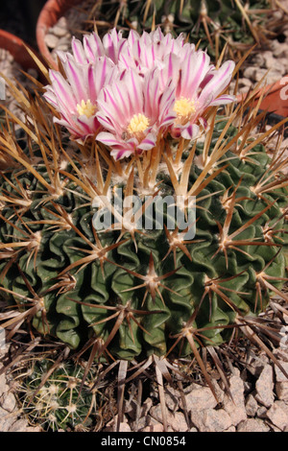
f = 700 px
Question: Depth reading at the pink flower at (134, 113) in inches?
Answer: Roughly 9.5 inches.

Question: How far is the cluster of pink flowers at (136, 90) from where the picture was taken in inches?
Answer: Roughly 9.3 inches.

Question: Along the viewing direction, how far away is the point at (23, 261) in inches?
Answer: Roughly 10.1 inches.

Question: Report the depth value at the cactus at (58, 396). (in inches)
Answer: Roughly 10.6 inches.

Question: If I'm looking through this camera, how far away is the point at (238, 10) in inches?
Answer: Roughly 14.5 inches.

